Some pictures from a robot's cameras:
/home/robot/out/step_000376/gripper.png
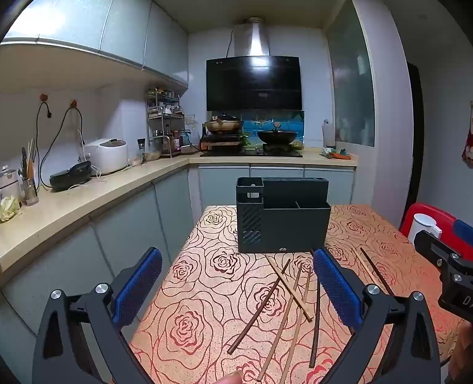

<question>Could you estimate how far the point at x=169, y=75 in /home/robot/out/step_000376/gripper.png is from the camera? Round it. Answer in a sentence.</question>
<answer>It's roughly 1.3 m from the lens.</answer>
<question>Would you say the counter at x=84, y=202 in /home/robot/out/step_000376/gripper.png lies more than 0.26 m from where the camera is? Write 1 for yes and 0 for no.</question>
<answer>1</answer>
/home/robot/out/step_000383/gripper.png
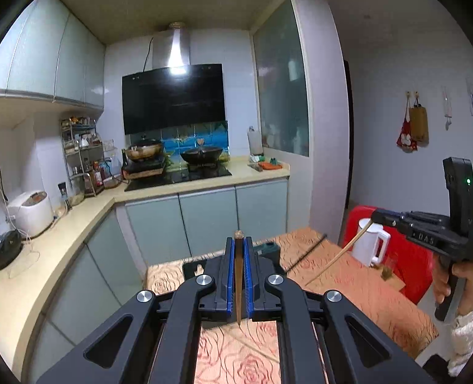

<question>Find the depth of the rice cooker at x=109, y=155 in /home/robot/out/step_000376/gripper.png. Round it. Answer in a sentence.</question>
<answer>The depth is 0.9 m.</answer>
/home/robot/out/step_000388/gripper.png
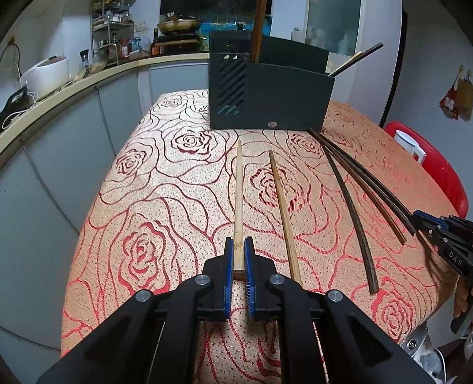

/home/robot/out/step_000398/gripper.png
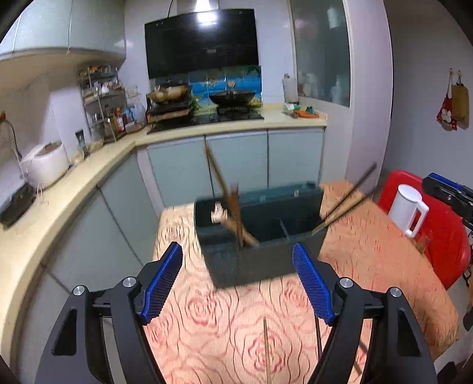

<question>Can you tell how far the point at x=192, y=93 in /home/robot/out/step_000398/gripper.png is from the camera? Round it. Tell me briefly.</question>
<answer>Estimated at 1.4 m.</answer>
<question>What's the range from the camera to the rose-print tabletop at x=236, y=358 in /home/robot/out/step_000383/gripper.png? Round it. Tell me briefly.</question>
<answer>Somewhere near 0.3 m.</answer>
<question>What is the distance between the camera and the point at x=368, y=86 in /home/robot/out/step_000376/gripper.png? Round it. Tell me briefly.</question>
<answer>Roughly 0.8 m.</answer>
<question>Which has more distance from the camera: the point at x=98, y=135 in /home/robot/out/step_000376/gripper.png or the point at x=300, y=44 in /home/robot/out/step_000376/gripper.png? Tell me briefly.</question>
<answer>Farther: the point at x=300, y=44 in /home/robot/out/step_000376/gripper.png</answer>
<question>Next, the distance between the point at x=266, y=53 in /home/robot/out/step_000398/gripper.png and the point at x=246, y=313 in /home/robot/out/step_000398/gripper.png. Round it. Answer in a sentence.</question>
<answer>My estimate is 1.7 m.</answer>
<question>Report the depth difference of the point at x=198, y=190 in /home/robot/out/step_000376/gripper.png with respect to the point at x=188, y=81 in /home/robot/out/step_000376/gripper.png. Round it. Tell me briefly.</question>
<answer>Estimated -0.3 m.</answer>
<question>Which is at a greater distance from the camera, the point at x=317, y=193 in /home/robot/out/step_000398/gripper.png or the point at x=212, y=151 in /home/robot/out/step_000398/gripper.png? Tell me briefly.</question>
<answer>Looks like the point at x=212, y=151 in /home/robot/out/step_000398/gripper.png.</answer>
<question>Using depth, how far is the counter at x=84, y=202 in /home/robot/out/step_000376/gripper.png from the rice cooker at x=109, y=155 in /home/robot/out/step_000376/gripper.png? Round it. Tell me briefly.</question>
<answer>Just about 0.5 m.</answer>
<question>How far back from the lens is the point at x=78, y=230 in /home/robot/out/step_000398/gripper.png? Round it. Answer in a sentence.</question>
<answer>The camera is 0.5 m from the point at x=78, y=230 in /home/robot/out/step_000398/gripper.png.</answer>
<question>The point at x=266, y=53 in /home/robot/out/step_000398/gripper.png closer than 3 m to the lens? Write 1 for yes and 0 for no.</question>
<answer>1</answer>
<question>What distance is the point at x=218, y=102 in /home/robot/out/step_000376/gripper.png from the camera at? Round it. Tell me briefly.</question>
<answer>Depth: 1.6 m.</answer>
